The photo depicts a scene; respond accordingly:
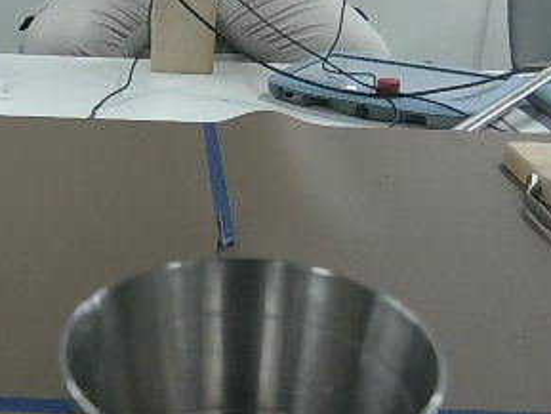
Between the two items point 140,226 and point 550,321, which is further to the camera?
point 140,226

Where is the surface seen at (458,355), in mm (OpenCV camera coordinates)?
(81, 67, 416)

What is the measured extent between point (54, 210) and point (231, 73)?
82.5 centimetres

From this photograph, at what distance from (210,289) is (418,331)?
58mm

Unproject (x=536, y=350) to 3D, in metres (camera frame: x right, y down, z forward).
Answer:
(0.119, 0.065, 0.428)

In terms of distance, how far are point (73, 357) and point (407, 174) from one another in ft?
1.484

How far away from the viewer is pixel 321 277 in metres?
0.251

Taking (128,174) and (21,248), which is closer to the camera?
(21,248)

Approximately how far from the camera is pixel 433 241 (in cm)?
53.6

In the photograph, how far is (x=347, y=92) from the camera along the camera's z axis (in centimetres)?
114.6

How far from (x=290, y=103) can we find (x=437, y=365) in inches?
38.90

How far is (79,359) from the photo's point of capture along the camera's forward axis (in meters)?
0.218

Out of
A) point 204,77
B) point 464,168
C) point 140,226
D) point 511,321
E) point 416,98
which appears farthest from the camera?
point 204,77

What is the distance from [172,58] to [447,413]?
1003 millimetres

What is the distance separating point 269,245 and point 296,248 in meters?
0.015

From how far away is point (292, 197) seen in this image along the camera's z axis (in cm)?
58.4

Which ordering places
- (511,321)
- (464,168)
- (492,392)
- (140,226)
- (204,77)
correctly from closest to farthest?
1. (492,392)
2. (511,321)
3. (140,226)
4. (464,168)
5. (204,77)

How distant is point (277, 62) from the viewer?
1.619m

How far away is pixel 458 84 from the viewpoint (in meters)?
1.218

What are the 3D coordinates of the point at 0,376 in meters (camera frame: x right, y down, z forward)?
(-0.115, 0.071, 0.365)

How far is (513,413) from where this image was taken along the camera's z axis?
0.379 meters

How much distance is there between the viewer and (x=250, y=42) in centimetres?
164.6

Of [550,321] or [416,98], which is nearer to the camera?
[550,321]
